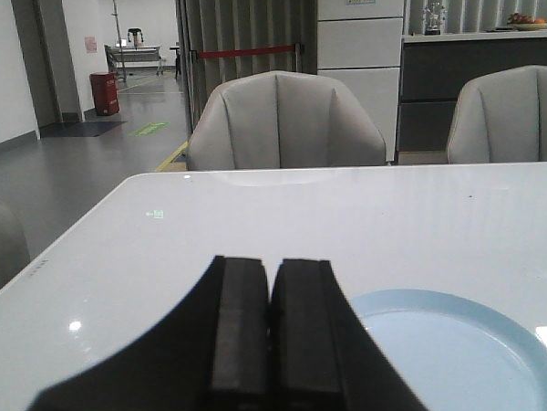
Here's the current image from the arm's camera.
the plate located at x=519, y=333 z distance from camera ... 15.3 inches.
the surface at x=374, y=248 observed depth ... 22.7 inches.
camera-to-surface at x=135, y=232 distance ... 26.2 inches.
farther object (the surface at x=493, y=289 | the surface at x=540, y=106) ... The surface at x=540, y=106.
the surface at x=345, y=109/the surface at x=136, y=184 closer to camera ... The surface at x=136, y=184.
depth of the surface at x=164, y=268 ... 21.9 inches.
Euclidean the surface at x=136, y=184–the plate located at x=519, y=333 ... 27.8 inches.
